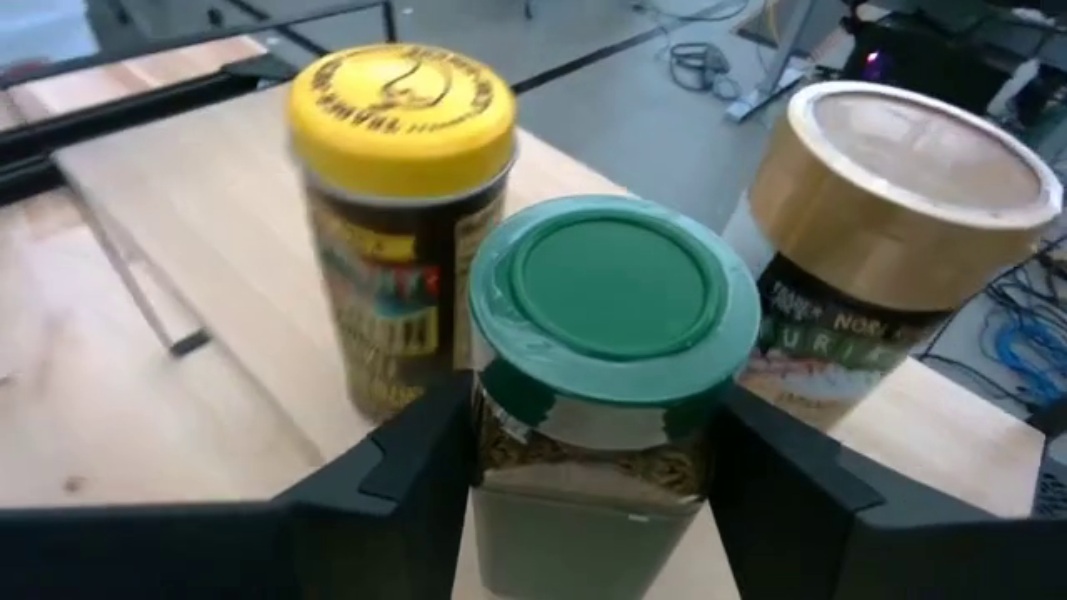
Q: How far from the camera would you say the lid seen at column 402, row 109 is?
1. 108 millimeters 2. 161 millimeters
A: 1. 108 millimeters
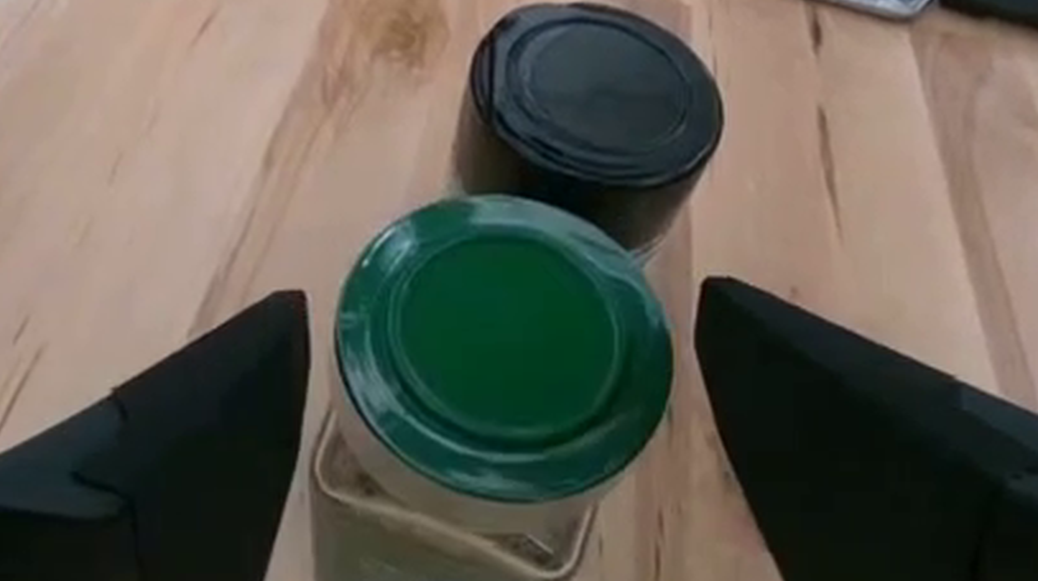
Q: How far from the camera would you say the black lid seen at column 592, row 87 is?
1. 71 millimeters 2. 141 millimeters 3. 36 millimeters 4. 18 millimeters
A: 2. 141 millimeters
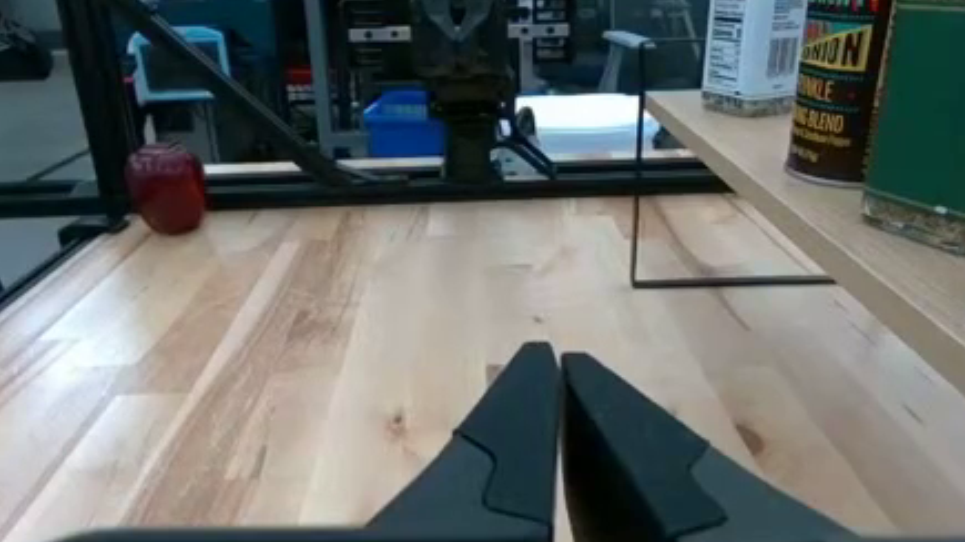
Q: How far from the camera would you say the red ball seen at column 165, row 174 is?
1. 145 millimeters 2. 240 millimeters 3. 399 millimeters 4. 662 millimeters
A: 4. 662 millimeters
